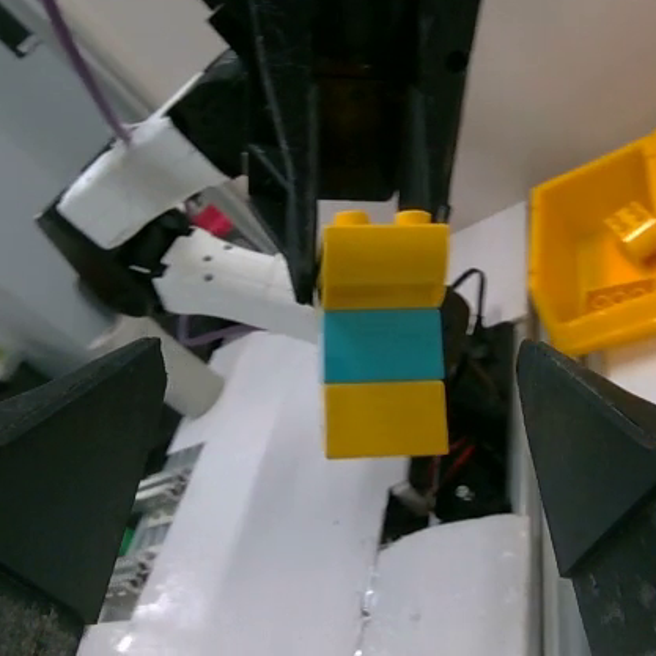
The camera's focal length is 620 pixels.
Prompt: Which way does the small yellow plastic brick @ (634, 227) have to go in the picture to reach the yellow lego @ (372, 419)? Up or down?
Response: Down

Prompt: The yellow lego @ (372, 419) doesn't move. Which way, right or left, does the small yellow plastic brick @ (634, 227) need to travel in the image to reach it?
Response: Left

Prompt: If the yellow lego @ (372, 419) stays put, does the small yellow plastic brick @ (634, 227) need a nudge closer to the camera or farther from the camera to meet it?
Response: Closer

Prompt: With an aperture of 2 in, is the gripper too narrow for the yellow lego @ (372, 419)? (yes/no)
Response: No

